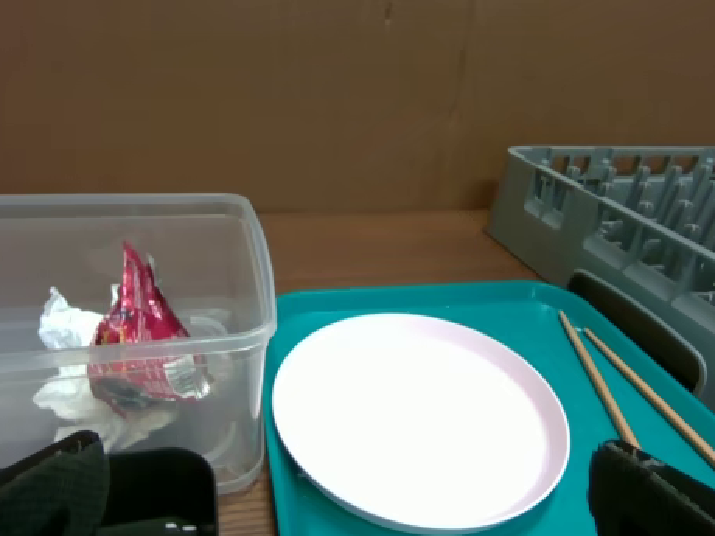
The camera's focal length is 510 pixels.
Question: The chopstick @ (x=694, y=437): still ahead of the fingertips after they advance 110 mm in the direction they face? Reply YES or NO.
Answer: YES

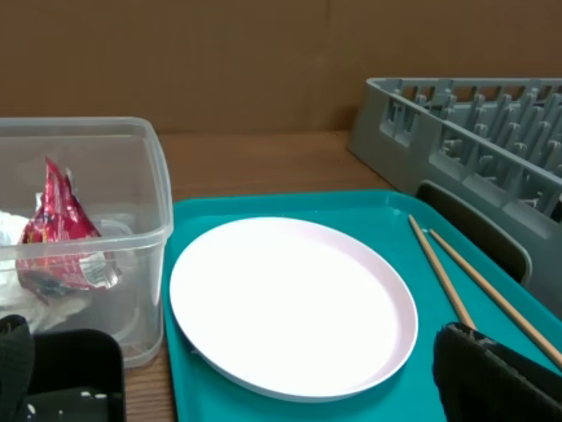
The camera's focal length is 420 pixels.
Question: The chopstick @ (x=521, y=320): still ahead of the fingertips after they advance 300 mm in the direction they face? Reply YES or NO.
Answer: NO

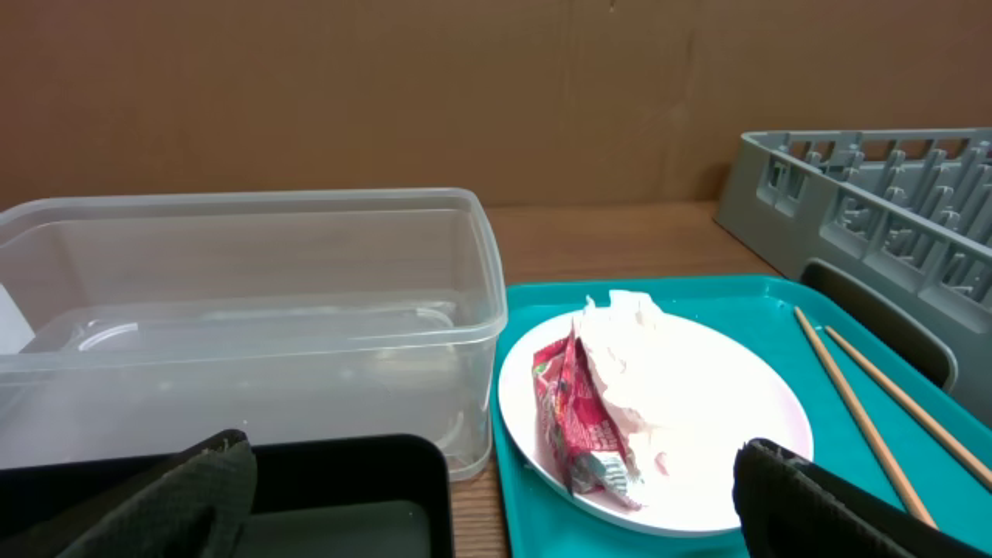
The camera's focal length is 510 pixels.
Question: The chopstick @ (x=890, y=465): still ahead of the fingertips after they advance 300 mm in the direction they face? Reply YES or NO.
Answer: NO

